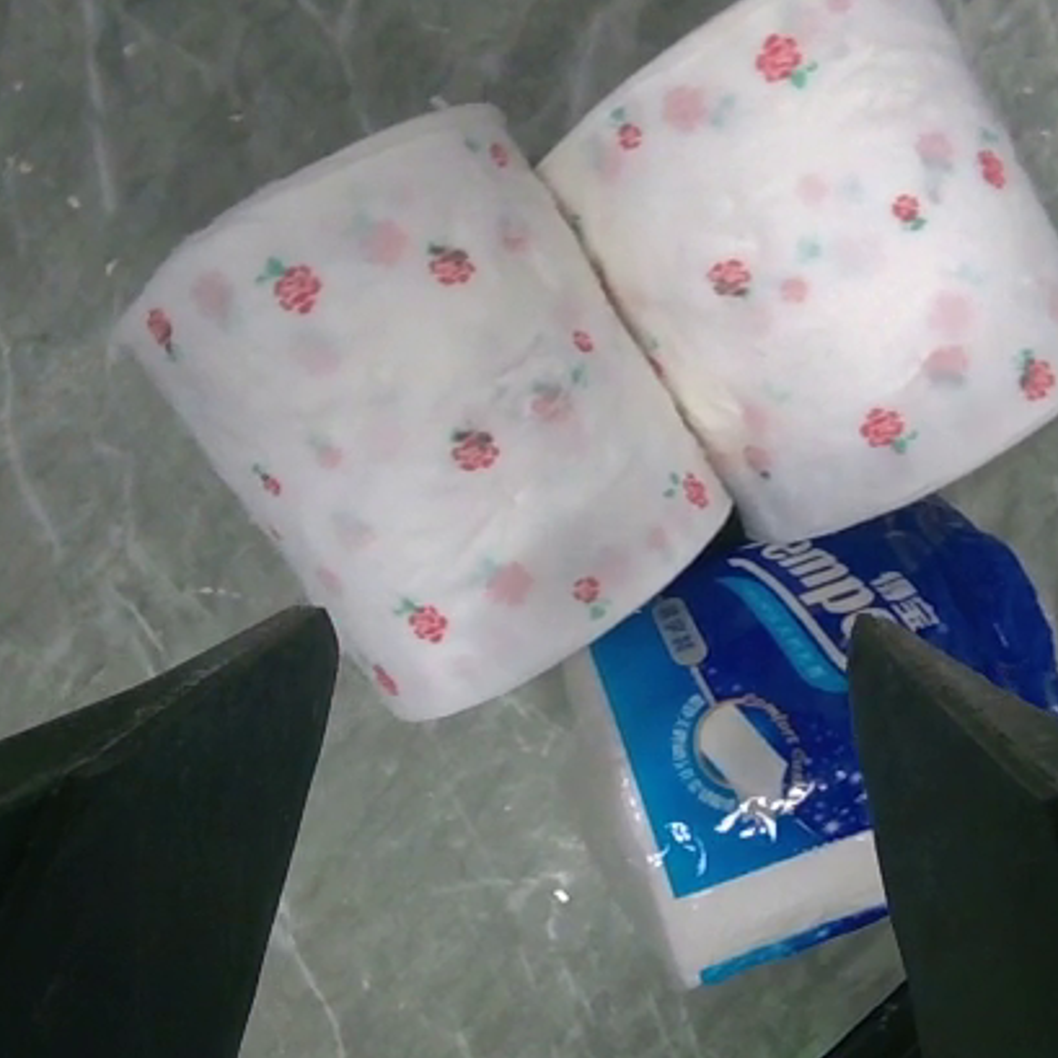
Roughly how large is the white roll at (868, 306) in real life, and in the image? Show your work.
Physical size ≈ 11.2 cm
Opposite edges: (707, 28), (965, 473)
Apparent size = √((965 − 707)² + (473 − 28)²) = 514 px
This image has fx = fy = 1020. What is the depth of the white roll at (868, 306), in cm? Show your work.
Distance = focal length × physical size / apparent size = 1020 × 11.2 / 514 = 22.2 cm
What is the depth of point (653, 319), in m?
0.25
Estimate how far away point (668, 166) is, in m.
0.22
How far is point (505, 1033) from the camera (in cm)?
34.5
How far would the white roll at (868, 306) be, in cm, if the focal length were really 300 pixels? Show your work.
Distance = focal length × physical size / apparent size = 300 × 11.2 / 514 = 6.5 cm
